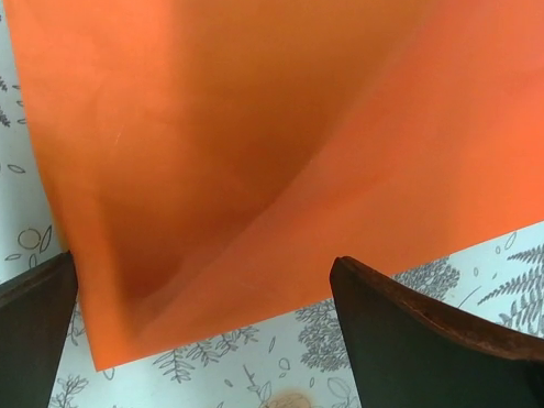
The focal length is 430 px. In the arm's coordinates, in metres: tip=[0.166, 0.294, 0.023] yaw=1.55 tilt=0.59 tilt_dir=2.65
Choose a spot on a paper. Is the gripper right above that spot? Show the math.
Paper: at (237, 111)
Spot straight below the gripper: (193, 248)
Offset right in the image ≈ 0.016 m
Offset up in the image ≈ 0.049 m
Image right, in the arm's axes = (cos(yaw), sin(yaw)) = (cos(1.55), sin(1.55)) = (0.021, 1.000)
Image up, in the arm's axes = (-sin(yaw), cos(yaw)) = (-1.000, 0.021)
Move = offset right × image right + offset up × image up = 0.016 × (0.021, 1.000) + 0.049 × (-1.000, 0.021) = (-0.049, 0.017) m
Goal = tip + move = (0.166, 0.294) + (-0.049, 0.017) = (0.117, 0.311) m
Distance to move = √((-0.049)² + 0.017²) = 0.052 m
Lined up (within 0.02 m)? 0.052 ≥ 0.02, so no
